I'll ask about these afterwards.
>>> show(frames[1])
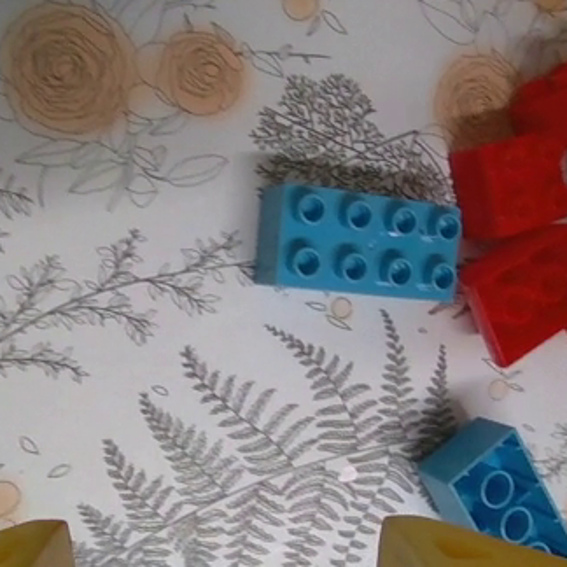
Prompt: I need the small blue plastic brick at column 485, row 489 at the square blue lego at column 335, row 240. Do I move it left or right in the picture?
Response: left

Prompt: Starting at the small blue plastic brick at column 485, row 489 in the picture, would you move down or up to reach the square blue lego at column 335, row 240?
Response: up

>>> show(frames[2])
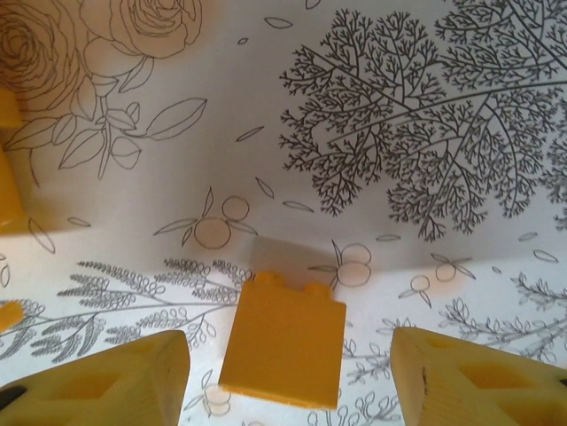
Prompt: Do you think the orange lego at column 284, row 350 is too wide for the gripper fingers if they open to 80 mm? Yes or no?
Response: no

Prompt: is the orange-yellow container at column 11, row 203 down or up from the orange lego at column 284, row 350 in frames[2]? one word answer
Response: up

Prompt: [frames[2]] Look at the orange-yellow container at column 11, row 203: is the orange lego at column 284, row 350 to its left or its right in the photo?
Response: right

